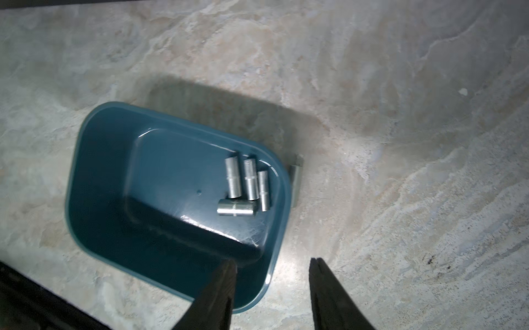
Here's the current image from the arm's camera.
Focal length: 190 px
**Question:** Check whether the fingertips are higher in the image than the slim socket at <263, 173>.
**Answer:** No.

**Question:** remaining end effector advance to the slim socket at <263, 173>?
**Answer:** About 13.6 centimeters along the axis.

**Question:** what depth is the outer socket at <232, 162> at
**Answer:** It's about 23.1 centimeters away.

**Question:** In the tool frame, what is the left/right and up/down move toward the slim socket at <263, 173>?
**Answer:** It's 0.6 centimeters left and 2.5 centimeters down.

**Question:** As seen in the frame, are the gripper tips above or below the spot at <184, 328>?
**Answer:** In the frame, the gripper tips are above the spot at <184, 328>.

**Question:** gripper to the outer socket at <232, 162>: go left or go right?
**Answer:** Looks like left.

